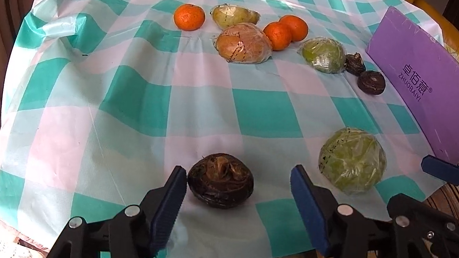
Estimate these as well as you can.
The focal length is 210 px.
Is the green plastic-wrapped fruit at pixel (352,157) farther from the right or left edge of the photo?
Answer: left
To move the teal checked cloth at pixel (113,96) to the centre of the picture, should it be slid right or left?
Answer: right
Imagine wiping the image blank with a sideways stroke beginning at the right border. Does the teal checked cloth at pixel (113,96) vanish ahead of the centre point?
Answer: no
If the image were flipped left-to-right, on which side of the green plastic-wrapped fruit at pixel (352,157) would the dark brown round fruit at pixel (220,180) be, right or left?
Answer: right
